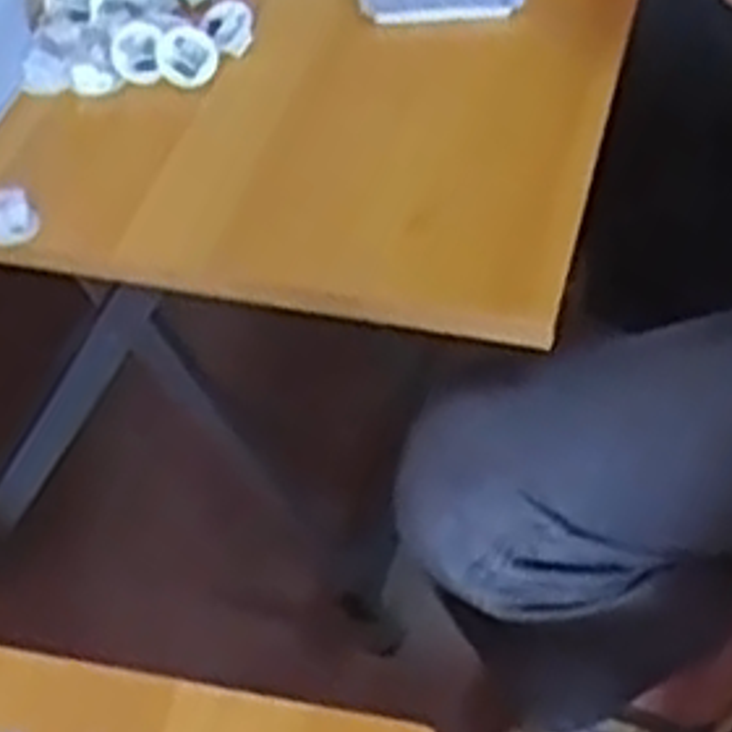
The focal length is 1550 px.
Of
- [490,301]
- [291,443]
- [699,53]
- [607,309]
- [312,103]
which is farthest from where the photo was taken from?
[607,309]

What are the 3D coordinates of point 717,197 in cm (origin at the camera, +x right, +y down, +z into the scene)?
(25.9, -12.4, 113.4)

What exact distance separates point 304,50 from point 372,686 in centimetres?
55.9

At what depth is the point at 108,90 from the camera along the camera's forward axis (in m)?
0.87

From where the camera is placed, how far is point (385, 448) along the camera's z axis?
41.74 inches

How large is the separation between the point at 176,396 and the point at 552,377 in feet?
1.26

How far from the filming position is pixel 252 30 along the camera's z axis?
90.0cm

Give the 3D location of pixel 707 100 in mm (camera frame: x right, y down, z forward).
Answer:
(221, -172, 1002)

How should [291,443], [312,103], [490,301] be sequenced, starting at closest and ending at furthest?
[490,301] → [312,103] → [291,443]

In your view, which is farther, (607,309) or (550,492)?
(607,309)

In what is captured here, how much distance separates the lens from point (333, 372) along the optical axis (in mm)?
1010

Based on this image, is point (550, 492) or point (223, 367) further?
point (223, 367)

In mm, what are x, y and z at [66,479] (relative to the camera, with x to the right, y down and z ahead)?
(-223, 85, 1165)

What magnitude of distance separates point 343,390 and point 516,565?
0.995 feet

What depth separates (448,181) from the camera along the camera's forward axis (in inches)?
30.36

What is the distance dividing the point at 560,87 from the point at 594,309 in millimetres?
486

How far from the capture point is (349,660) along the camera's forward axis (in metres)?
1.24

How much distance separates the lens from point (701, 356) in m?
0.78

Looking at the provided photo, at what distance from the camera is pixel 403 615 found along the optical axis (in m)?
1.17

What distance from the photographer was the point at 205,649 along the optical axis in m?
1.26

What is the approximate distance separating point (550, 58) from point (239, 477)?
1.398 feet

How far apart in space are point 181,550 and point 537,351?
1.732 ft
